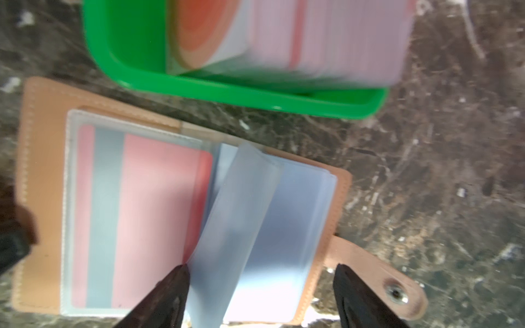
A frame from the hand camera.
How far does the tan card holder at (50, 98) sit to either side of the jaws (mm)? left 92
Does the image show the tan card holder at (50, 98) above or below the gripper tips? above
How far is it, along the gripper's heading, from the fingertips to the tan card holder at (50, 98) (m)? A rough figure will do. 0.02
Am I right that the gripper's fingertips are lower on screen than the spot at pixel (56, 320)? no
